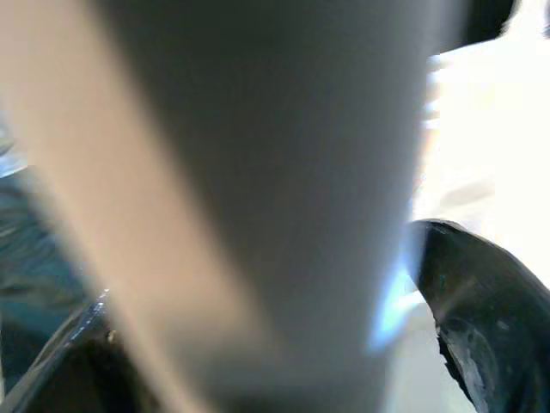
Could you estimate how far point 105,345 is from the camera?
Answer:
6.3 centimetres
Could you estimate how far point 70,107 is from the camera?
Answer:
6.7 centimetres
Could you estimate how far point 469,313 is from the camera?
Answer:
6.7 centimetres
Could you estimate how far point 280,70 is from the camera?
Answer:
4.0 centimetres
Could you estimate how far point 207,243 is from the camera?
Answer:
4.9 centimetres
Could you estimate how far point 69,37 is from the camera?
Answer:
5.5 centimetres
